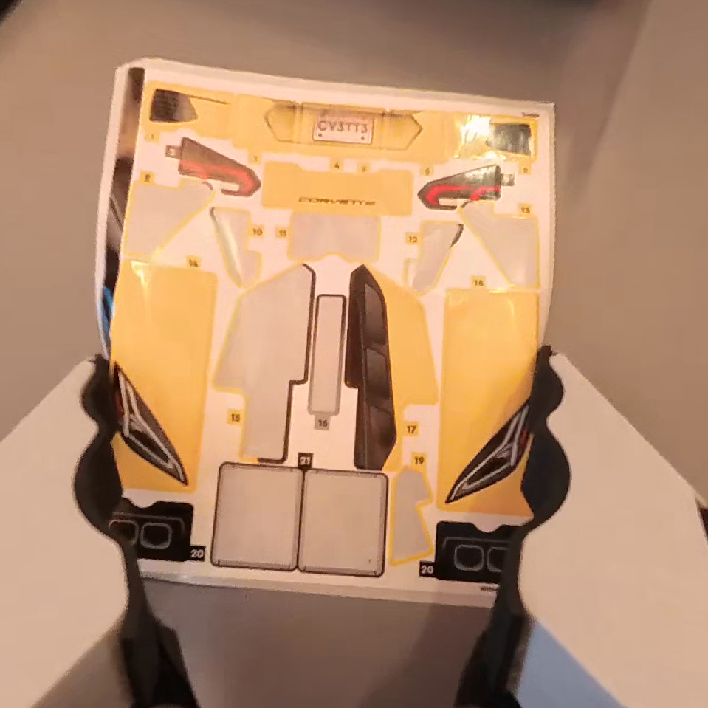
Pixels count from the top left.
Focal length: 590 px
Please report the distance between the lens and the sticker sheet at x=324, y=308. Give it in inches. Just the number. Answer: 6.1
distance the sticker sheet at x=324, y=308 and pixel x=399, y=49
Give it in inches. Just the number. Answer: 3.1
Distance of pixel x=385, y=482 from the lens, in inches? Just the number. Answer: 5.7
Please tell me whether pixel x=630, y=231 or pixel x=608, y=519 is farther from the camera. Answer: pixel x=630, y=231
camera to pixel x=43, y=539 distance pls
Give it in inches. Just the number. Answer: 3.0
